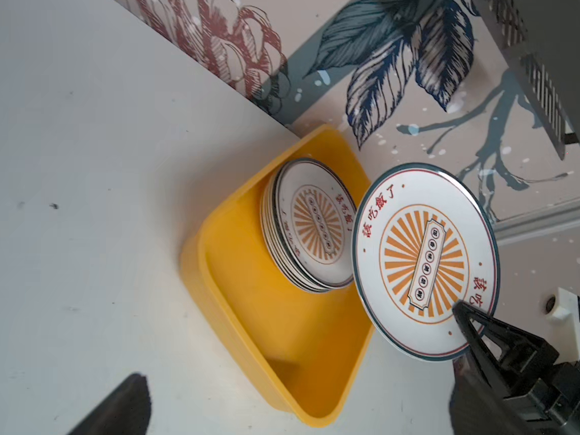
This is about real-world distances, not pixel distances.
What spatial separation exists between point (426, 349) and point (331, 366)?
0.483 feet

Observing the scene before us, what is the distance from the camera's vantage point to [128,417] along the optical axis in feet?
0.287

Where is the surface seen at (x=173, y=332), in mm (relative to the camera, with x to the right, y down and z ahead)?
(-117, 107, 356)

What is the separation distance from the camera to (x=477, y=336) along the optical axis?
33.4cm

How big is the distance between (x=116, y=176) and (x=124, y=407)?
1.035ft

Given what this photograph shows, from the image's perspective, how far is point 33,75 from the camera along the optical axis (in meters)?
0.327

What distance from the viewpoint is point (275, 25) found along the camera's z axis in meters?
0.447

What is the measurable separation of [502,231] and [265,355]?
0.680 m

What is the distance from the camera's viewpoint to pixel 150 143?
1.293 feet

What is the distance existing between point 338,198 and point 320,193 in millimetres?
39

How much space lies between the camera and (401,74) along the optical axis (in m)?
0.502

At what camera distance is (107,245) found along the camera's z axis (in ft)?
1.096

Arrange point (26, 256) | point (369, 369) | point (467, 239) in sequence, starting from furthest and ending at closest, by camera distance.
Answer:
point (369, 369)
point (467, 239)
point (26, 256)

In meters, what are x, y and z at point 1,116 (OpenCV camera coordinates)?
(-0.253, -0.083, 0.301)

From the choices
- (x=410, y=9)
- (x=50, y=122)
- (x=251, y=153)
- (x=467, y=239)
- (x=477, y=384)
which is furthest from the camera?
(x=251, y=153)

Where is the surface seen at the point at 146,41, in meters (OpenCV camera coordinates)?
(-0.182, -0.210, 0.427)

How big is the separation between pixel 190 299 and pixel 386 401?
37.3cm

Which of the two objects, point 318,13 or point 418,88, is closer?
point 318,13

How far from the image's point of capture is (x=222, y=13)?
1.434ft

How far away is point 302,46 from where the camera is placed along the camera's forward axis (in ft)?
1.550

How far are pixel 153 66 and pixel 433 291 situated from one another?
1.347ft

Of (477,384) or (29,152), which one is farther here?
(29,152)

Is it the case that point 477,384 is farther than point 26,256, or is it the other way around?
point 26,256
